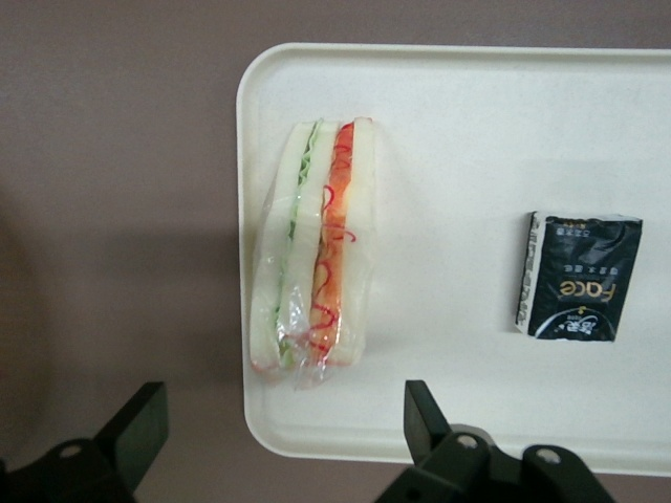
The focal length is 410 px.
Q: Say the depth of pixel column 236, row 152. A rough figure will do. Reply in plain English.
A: Pixel column 236, row 152 is at a depth of 10 inches.
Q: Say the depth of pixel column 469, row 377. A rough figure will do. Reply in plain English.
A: Pixel column 469, row 377 is at a depth of 11 inches.
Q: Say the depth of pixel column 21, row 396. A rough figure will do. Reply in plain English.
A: Pixel column 21, row 396 is at a depth of 12 inches.
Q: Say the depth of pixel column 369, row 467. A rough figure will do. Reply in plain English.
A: Pixel column 369, row 467 is at a depth of 12 inches.
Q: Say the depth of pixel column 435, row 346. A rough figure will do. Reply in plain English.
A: Pixel column 435, row 346 is at a depth of 11 inches.
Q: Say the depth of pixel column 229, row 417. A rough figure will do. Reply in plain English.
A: Pixel column 229, row 417 is at a depth of 12 inches.
